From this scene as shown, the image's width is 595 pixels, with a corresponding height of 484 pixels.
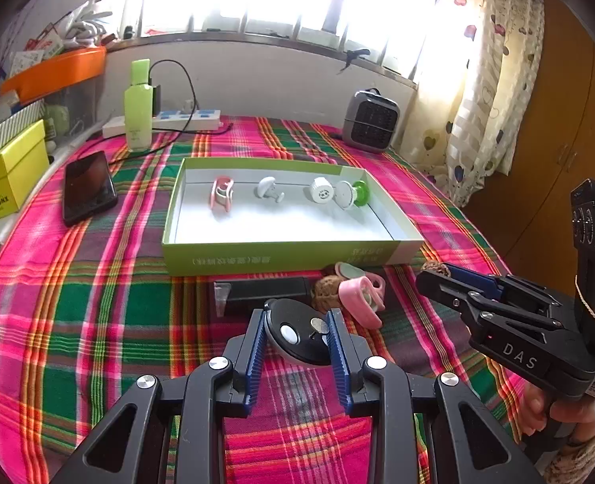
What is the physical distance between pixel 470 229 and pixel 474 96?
415 millimetres

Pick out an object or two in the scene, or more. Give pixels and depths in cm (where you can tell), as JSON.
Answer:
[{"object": "black disc", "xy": [296, 333], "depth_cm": 10.7}, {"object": "black bar", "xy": [264, 292], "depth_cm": 15.9}, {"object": "dark phone", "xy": [87, 186]}, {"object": "power strip", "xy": [185, 119], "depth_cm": 39.5}, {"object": "box", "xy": [288, 254], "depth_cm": 19.0}, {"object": "green bottle", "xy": [137, 107], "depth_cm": 27.4}]

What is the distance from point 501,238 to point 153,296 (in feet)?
3.92

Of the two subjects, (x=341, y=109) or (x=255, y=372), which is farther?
(x=341, y=109)

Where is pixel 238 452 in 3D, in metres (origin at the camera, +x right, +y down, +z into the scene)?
(-0.034, 0.120, 0.099)

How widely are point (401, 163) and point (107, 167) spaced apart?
1.951 feet

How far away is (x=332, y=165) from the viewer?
311 mm

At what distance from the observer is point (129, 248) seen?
186mm

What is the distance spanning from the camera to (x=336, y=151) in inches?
18.33

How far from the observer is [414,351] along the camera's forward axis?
174 mm

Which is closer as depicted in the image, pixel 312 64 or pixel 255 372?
pixel 255 372

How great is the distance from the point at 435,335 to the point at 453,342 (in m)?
0.02

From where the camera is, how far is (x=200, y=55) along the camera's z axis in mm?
453

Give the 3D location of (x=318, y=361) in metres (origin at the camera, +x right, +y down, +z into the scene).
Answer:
(0.009, 0.053, 0.099)

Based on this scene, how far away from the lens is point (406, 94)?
26.14 inches

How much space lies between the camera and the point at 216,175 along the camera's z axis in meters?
0.28

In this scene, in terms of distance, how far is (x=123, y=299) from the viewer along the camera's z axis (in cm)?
15.1

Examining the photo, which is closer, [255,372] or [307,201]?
[255,372]
